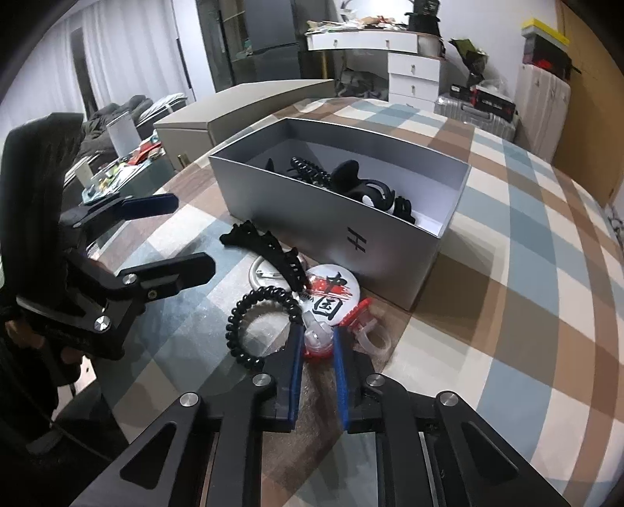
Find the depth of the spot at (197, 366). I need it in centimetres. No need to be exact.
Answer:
Its depth is about 13 cm.
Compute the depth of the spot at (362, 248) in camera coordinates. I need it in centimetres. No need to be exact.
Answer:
Close to 13 cm.
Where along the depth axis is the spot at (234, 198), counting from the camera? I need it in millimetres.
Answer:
188 mm.
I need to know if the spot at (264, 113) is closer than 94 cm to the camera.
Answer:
Yep.
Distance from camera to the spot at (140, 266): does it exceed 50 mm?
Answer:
Yep.
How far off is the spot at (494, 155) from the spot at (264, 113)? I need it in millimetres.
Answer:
That's roughly 430 mm.
